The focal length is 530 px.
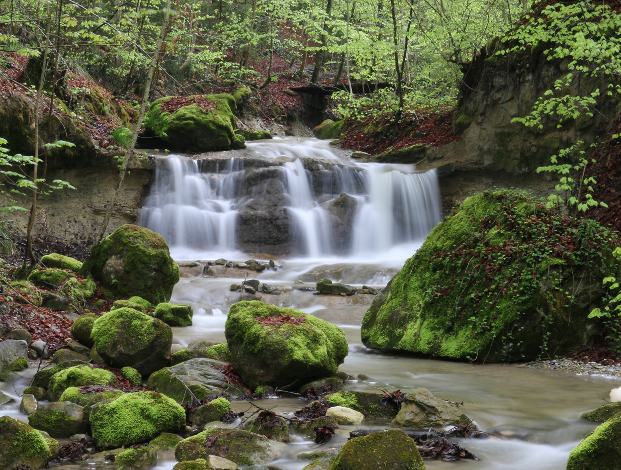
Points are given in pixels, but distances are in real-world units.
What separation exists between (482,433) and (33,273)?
308 inches

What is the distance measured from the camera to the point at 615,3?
1285 cm

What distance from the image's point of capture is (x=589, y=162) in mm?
12667

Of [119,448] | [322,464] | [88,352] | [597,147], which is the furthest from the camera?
[597,147]

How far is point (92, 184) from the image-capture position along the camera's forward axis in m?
15.3

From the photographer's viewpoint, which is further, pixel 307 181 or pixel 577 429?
pixel 307 181

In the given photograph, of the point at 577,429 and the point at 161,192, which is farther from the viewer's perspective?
the point at 161,192

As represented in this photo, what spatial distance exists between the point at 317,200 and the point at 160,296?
311 inches

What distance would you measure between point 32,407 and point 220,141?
14.1 metres

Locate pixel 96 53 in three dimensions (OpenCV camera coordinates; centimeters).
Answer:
(-798, -676, 1992)

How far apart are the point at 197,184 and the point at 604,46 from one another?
38.4ft

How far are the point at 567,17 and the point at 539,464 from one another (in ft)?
38.4

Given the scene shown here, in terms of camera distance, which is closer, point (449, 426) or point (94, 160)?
point (449, 426)

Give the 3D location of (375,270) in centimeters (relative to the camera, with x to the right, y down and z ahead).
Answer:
(158, 88, 1290)

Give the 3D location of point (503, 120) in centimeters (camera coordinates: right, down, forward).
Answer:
(566, -334, 1550)

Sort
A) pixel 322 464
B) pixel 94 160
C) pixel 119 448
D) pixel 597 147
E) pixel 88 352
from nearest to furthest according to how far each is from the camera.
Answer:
pixel 322 464 < pixel 119 448 < pixel 88 352 < pixel 597 147 < pixel 94 160

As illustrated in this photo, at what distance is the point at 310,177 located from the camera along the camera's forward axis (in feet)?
56.1

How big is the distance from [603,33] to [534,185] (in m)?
4.78

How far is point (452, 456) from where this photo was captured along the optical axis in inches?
155

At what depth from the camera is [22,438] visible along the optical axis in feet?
12.4

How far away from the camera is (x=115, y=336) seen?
615 cm

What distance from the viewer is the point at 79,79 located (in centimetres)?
1650

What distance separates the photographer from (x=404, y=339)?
307 inches
